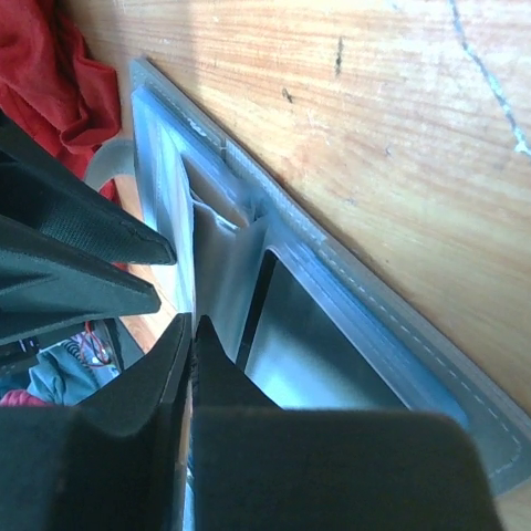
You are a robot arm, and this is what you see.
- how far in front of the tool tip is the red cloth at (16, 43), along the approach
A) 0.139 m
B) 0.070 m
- A
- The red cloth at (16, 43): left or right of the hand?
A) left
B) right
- A
